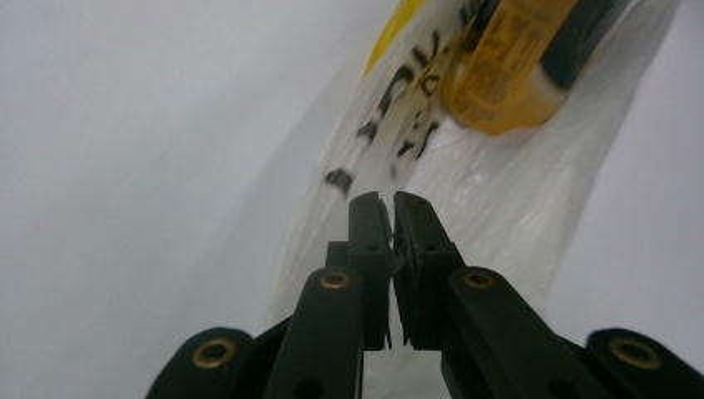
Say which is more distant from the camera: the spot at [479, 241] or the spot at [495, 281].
the spot at [479, 241]

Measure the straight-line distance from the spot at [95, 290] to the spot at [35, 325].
roughly 21 millimetres

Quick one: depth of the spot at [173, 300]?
roughly 141 millimetres

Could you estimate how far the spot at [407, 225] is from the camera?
roughly 89 millimetres

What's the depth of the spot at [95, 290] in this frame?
roughly 140 millimetres

